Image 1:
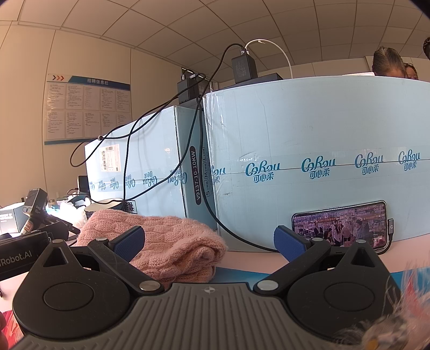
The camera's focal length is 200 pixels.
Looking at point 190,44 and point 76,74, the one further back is point 190,44.
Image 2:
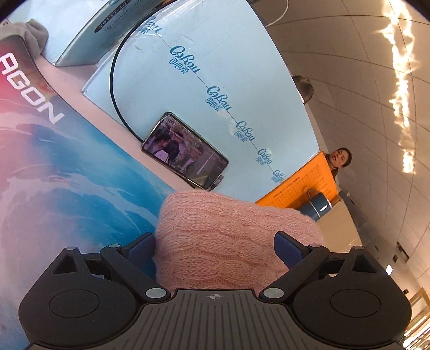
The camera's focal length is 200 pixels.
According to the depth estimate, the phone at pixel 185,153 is 33 cm from the camera.
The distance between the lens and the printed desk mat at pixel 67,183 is 13 cm.
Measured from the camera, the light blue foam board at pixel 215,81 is 28 cm away.
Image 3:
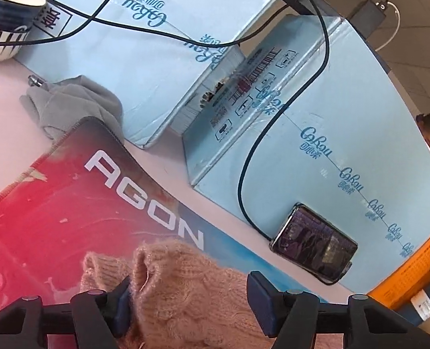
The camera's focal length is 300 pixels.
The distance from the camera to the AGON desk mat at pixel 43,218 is 16 cm.
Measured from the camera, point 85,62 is 31 cm away.
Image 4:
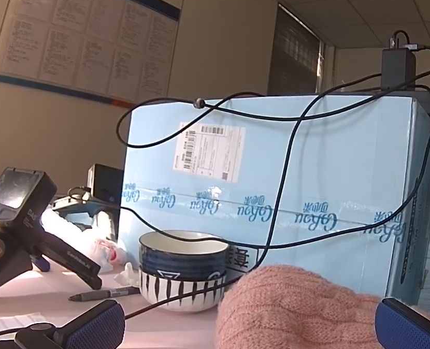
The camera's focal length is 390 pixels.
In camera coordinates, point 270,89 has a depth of 349 cm.
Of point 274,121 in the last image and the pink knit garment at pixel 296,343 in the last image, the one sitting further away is point 274,121 in the last image.
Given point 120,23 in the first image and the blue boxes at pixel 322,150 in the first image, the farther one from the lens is point 120,23 in the first image.
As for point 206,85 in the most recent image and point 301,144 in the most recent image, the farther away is point 206,85 in the most recent image.
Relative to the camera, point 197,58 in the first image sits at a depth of 298 cm.
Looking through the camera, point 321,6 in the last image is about 336 cm away.
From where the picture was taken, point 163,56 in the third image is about 30 cm away.
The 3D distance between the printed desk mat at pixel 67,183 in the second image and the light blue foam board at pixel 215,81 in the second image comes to 25 cm.
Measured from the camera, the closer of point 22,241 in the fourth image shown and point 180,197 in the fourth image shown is point 22,241 in the fourth image shown.
